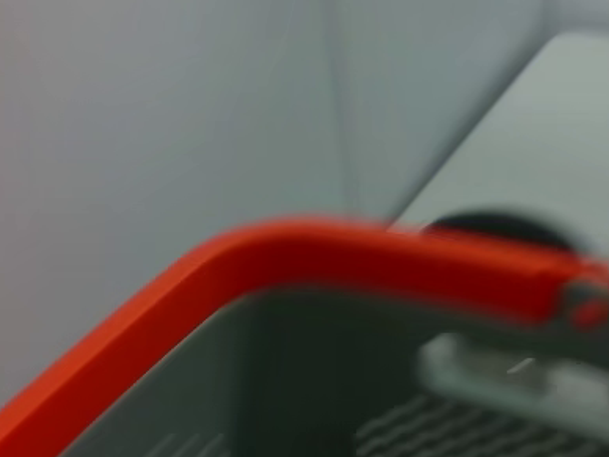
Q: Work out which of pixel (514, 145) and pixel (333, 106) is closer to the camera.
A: pixel (333, 106)
